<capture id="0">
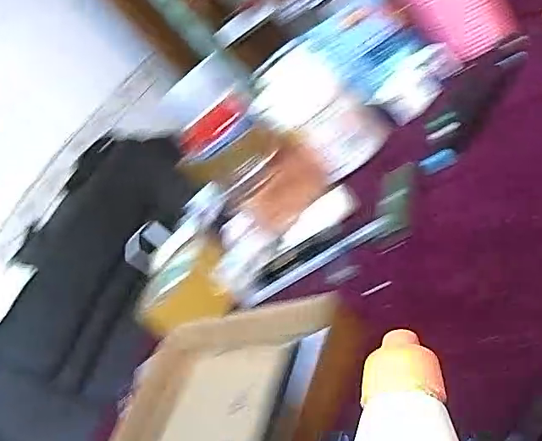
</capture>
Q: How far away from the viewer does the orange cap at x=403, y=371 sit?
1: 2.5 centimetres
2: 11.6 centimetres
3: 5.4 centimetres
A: 2
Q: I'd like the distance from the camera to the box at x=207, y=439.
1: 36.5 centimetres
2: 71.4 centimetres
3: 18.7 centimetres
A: 1
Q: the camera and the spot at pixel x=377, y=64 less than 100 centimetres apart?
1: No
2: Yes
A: 2
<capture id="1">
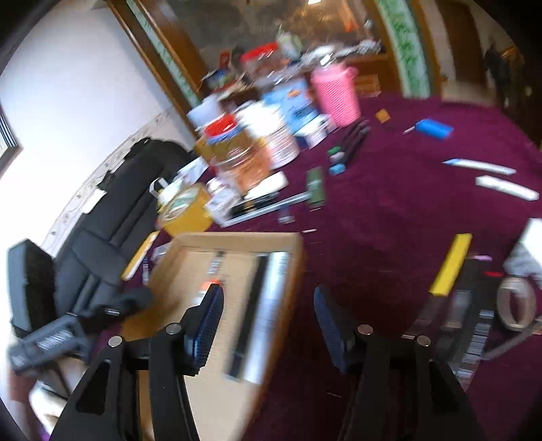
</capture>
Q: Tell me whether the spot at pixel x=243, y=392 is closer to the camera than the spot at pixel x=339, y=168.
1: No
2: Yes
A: 2
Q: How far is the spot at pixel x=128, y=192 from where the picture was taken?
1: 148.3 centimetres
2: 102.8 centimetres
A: 2
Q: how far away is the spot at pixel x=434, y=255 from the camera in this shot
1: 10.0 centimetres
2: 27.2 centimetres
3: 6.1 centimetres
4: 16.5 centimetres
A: 4
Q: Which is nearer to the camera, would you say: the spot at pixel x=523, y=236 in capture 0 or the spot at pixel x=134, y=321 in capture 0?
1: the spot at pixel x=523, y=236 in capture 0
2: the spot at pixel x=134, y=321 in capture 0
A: 1
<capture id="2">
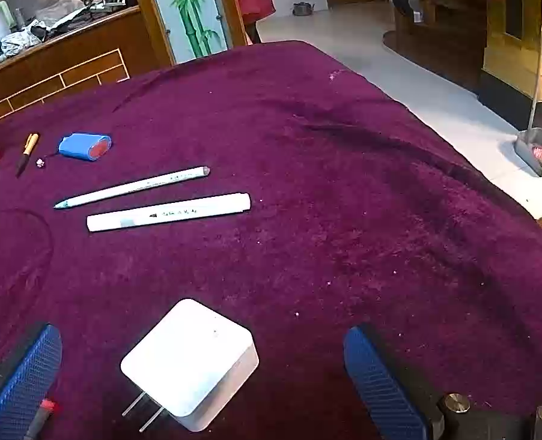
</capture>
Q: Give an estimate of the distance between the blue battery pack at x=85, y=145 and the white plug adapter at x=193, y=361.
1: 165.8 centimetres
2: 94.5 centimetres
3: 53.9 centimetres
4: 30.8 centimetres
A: 4
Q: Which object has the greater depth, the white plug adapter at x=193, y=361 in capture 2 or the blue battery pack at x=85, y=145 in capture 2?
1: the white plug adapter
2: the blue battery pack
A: 2
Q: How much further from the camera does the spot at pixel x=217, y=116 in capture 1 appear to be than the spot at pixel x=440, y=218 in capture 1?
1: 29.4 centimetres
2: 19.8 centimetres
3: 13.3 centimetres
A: 2
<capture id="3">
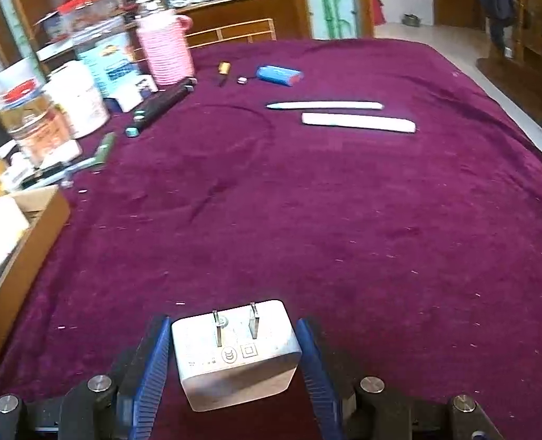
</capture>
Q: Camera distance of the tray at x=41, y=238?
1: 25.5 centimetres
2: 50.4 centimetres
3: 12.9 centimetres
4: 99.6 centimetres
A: 1
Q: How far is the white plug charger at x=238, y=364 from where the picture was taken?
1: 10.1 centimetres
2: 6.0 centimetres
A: 1
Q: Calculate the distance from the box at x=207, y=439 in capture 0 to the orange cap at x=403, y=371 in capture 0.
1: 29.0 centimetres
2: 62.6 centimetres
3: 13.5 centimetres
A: 1
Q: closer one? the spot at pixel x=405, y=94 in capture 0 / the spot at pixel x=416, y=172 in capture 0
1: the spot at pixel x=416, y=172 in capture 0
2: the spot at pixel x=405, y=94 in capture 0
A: 1
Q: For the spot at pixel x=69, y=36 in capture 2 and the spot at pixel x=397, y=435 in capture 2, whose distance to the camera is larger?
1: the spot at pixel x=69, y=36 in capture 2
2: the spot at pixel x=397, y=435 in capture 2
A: 1
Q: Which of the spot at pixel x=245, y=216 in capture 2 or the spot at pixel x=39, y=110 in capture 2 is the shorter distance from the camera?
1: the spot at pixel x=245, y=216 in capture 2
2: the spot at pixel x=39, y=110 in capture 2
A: 1
